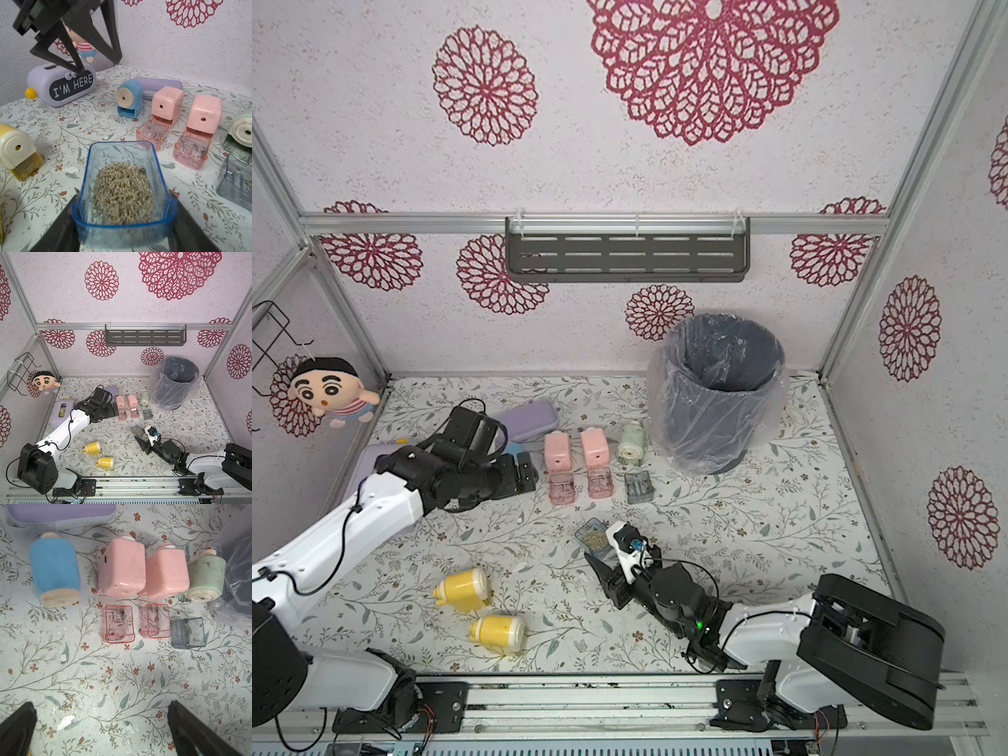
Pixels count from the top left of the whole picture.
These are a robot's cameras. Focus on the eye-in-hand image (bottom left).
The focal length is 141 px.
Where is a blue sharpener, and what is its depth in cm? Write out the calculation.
Position in the image: (54, 569)
Edge pixels: (31, 572), (78, 566)
Apparent span = sqrt((78 - 31)**2 + (572 - 566)**2) = 47 px
Real span ~ 5.4 cm
Distance = focal length * real span / apparent span = 141 * 5.4 / 47 = 16.2 cm
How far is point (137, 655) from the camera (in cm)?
27.8
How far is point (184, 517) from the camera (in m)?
0.33
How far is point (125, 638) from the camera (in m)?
0.27
